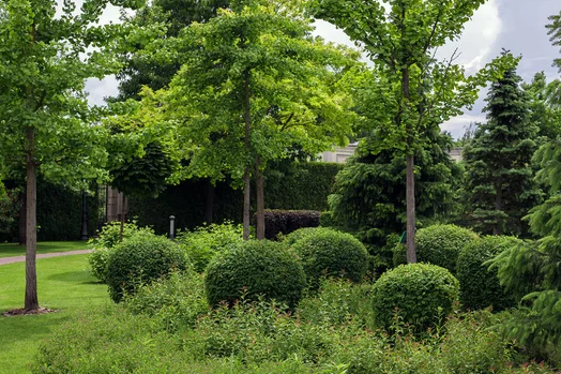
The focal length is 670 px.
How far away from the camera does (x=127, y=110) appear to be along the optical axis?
35.4 feet

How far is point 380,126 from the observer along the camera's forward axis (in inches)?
401

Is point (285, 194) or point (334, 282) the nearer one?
point (334, 282)

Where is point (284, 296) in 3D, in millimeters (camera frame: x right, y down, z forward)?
(45, 1306, 8034)

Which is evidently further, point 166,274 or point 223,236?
point 223,236

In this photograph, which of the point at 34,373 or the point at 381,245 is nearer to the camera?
the point at 34,373

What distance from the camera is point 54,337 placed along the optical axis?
23.5 ft

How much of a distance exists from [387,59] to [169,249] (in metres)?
4.43

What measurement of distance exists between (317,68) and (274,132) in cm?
167

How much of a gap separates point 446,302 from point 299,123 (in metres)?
11.0

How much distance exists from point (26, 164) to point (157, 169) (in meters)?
5.06

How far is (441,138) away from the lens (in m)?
15.4

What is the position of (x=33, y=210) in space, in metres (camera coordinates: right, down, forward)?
(-3.98, 0.38, 10.87)

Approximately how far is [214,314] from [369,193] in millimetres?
7332

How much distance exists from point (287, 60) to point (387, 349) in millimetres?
8184

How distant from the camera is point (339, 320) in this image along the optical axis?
26.8 ft

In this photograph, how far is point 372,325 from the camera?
25.9ft

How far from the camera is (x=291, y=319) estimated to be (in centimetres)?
693

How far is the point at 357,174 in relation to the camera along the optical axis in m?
14.4

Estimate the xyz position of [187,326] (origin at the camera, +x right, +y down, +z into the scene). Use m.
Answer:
(-1.05, 1.58, 7.65)

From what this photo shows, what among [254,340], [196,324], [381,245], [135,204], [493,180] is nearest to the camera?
[254,340]

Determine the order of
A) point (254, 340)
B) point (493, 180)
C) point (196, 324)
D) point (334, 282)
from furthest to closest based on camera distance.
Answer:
point (493, 180) → point (334, 282) → point (196, 324) → point (254, 340)

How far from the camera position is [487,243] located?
359 inches
